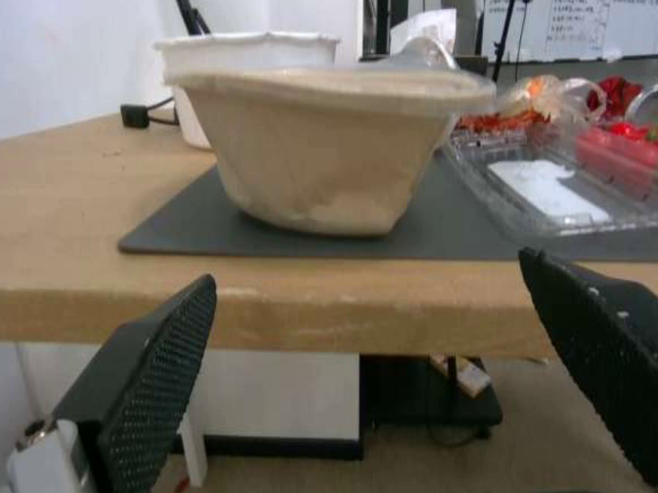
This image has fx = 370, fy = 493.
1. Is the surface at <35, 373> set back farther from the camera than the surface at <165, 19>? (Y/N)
Y
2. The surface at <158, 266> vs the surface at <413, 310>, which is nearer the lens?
The surface at <413, 310>
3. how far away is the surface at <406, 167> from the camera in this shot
180 mm
